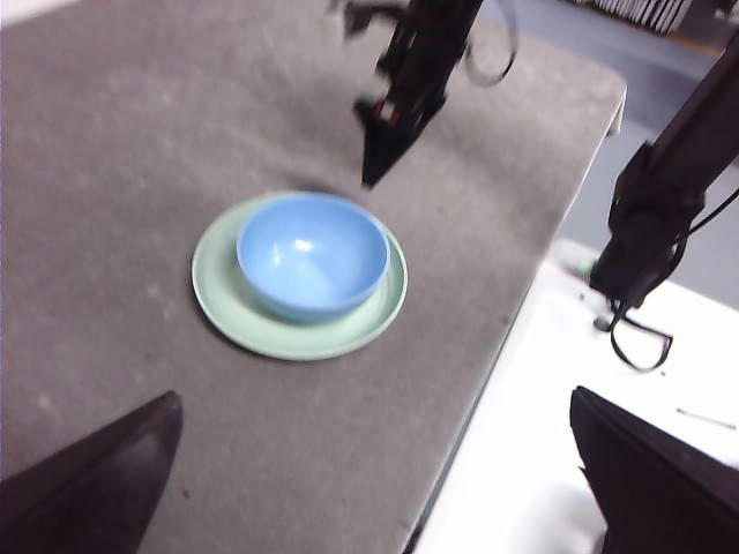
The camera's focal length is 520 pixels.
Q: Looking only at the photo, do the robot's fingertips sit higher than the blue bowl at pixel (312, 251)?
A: No.
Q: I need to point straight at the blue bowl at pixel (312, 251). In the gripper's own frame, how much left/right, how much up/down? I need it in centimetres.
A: You'd move 7cm left and 9cm down.
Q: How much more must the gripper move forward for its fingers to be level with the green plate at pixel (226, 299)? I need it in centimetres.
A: Close to 34cm.
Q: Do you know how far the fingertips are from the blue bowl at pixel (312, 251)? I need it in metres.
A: Close to 0.42m.
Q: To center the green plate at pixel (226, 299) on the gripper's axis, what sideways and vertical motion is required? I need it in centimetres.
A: You'd move 14cm left and 12cm down.
